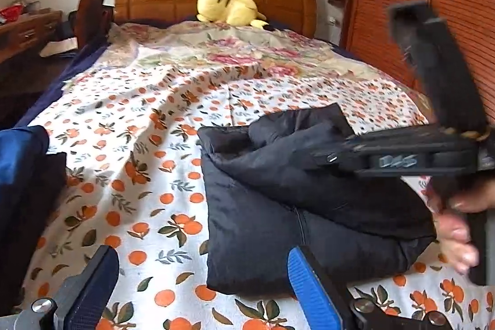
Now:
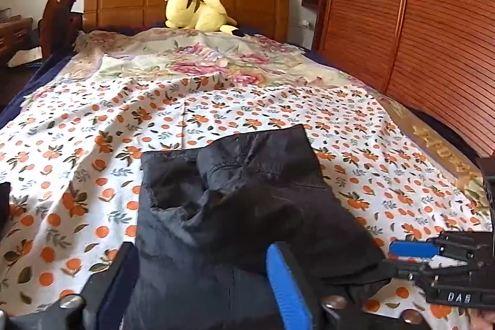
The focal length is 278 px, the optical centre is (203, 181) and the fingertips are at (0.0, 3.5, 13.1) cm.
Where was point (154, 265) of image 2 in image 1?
[231, 219]
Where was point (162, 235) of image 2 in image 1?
[236, 192]
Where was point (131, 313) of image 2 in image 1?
[216, 264]
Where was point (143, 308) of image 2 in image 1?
[228, 258]
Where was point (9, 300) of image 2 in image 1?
[71, 263]
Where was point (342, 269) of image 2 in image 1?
[392, 224]
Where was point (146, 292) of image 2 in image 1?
[229, 243]
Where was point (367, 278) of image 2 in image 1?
[415, 233]
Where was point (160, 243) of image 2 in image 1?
[234, 199]
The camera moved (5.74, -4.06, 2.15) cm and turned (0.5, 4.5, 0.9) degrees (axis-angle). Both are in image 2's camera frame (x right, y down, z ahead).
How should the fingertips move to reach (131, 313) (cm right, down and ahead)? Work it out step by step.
In image 1: (216, 264)
Lens distortion: too large to triangulate
Estimated depth ~ 21.6 cm
Right of the camera ~ -6.2 cm
Down from the camera ~ 11.5 cm
From the fingertips = (right, down, depth) - fingertips = (-6.2, 11.5, 21.6) - (0.0, 3.5, 13.1) = (-6.2, 8.0, 8.5) cm
Between the fingers? no
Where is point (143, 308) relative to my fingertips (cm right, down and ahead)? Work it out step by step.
In image 1: (228, 258)
Lens distortion: too large to triangulate
Estimated depth ~ 22.0 cm
Right of the camera ~ -5.2 cm
Down from the camera ~ 11.1 cm
From the fingertips = (right, down, depth) - fingertips = (-5.2, 11.1, 22.0) - (0.0, 3.5, 13.1) = (-5.2, 7.6, 8.9) cm
Between the fingers? no
